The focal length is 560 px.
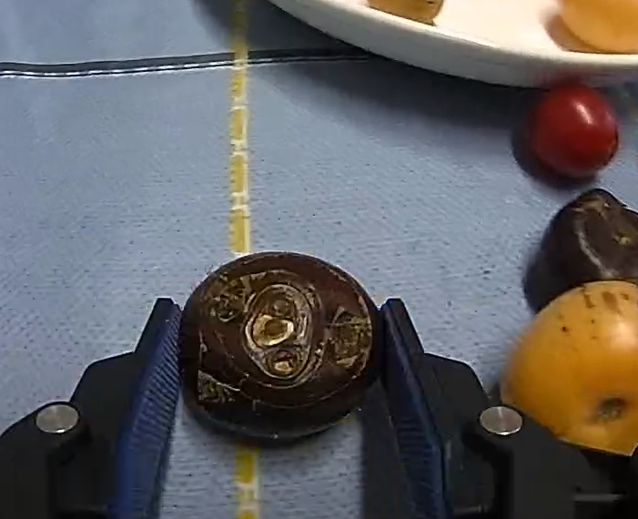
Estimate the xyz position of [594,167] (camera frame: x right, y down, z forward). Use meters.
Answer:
(0.088, -0.026, 0.160)

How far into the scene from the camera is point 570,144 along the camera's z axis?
0.516 feet

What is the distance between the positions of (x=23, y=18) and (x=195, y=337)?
0.616 feet

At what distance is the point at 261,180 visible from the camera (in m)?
0.17

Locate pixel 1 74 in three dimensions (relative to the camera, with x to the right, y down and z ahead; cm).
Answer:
(-12.6, -7.0, 18.7)

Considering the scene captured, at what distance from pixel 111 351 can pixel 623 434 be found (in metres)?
0.12

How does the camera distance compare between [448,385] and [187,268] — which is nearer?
[448,385]

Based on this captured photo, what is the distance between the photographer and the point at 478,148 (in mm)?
180

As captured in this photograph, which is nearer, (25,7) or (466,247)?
(466,247)

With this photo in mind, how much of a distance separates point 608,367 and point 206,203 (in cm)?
11.6

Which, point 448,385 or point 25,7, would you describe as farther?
point 25,7

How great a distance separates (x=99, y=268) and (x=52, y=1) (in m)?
0.15

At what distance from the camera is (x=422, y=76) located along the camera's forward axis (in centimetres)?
19.8

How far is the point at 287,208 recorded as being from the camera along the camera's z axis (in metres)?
0.16

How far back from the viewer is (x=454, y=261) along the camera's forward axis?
0.512 feet

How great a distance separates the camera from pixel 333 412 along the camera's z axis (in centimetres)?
11.1

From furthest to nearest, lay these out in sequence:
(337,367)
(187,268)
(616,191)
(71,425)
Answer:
(616,191) > (187,268) > (337,367) > (71,425)

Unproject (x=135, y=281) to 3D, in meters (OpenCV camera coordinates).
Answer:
(-0.049, 0.007, 0.146)

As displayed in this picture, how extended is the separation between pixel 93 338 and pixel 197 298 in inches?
1.57

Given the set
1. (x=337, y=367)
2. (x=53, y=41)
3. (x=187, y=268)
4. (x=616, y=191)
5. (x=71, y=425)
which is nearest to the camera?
(x=71, y=425)

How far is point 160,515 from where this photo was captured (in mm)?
114

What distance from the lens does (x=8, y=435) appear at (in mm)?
72
